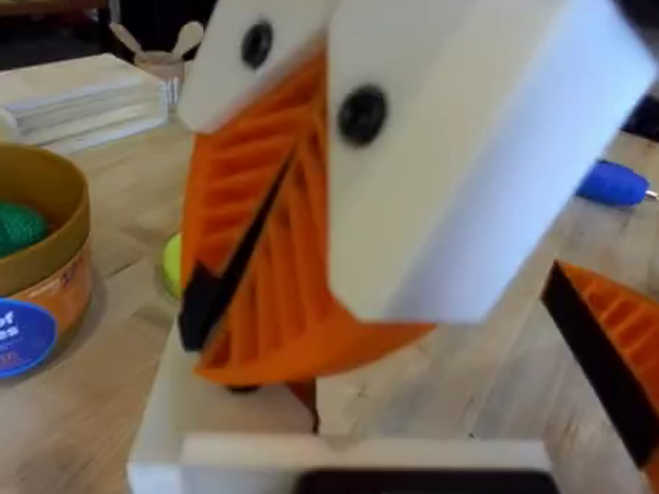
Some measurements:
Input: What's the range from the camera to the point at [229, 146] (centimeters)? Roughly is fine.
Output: 14
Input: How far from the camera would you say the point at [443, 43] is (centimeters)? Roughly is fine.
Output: 8
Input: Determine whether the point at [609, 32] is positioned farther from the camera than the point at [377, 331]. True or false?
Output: False.
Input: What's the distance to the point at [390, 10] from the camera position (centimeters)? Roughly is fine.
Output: 9
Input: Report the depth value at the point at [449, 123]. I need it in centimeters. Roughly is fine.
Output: 8
